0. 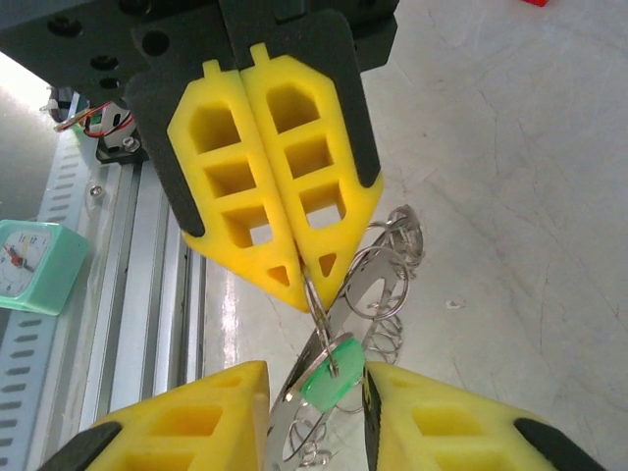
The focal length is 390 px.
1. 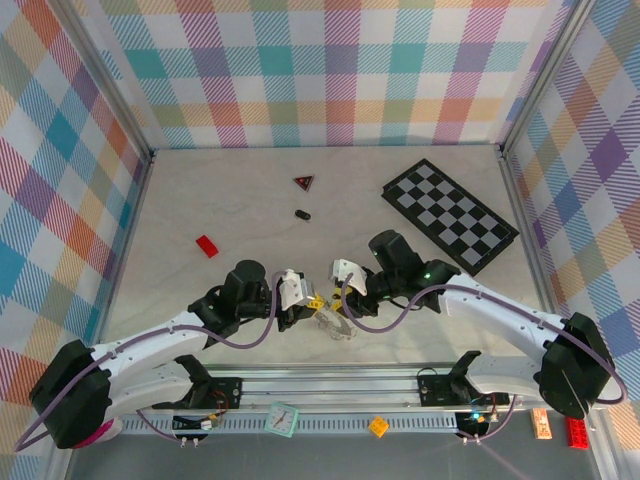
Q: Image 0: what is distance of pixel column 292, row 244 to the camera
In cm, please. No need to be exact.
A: 9 cm
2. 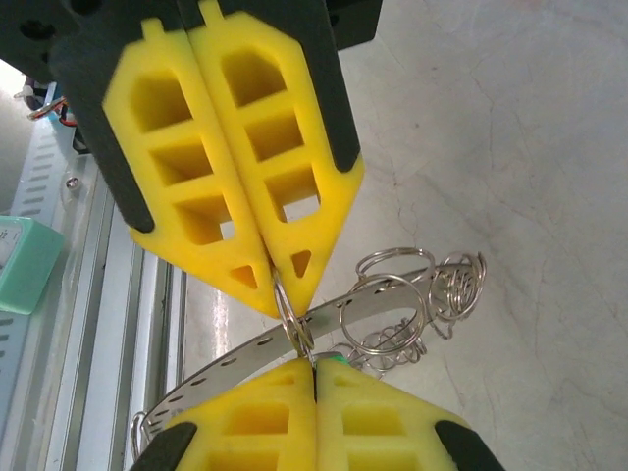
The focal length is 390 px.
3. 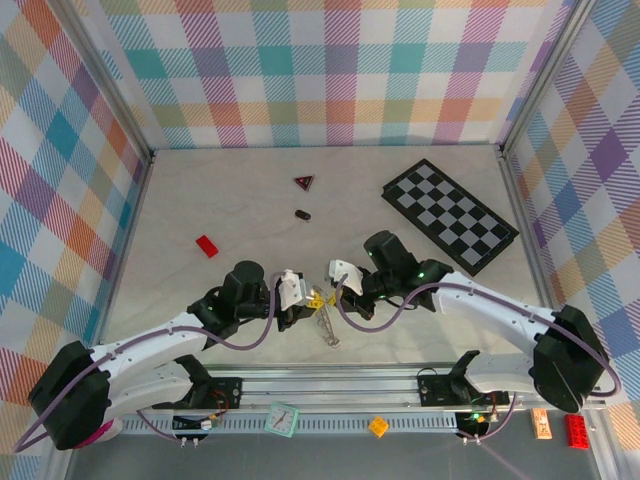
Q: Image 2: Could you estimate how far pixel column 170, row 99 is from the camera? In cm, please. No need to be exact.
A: 8 cm
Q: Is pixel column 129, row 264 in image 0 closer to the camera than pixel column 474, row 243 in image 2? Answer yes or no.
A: no
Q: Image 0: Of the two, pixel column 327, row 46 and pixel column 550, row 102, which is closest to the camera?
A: pixel column 327, row 46
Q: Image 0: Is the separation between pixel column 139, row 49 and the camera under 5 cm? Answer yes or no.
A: no
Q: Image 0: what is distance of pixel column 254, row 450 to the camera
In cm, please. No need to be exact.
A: 8 cm
